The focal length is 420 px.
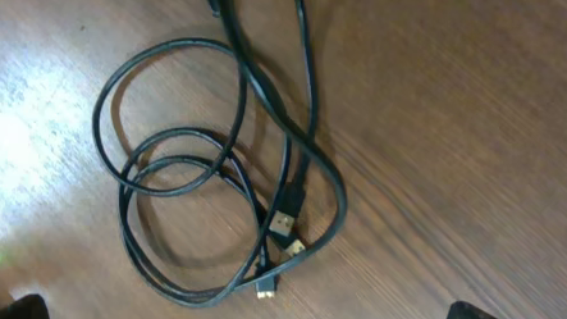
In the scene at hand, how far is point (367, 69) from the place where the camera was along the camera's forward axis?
0.871 feet

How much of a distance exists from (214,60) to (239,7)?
40 millimetres

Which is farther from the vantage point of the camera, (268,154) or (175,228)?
(175,228)

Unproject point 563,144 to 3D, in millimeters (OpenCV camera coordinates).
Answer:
(153, -8, 240)

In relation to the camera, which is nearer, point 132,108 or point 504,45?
point 504,45

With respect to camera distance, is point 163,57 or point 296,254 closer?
point 296,254

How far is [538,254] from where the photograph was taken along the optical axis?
9.73 inches

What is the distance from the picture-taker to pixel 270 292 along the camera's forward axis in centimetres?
29.0

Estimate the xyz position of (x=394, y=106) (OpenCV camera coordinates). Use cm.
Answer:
(6.8, -3.2, 26.3)

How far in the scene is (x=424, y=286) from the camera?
0.265 m

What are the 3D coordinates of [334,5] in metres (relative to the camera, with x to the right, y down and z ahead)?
(0.032, -0.097, 0.268)

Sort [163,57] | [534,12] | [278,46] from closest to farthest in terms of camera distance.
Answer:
[534,12], [278,46], [163,57]

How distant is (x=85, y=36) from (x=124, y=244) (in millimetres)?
169

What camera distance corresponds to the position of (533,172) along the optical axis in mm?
245

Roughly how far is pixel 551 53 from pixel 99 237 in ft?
1.106

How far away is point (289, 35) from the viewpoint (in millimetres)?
277

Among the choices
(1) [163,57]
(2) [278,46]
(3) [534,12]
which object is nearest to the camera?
(3) [534,12]

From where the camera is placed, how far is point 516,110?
9.65 inches

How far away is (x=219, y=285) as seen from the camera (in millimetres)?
306

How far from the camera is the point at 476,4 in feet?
0.809

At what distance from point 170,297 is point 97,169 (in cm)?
12.1

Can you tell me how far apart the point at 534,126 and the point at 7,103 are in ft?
1.321

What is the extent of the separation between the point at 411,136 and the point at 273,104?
0.090 meters
